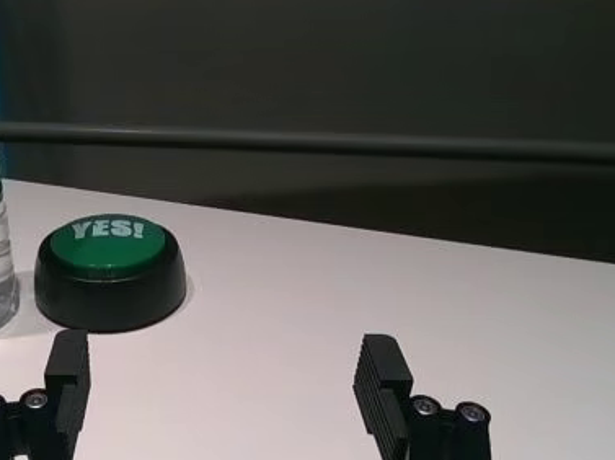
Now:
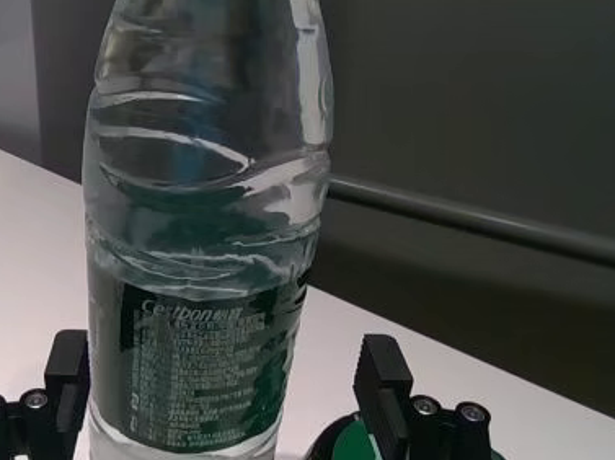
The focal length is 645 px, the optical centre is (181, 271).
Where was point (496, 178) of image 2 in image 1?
[178, 109]
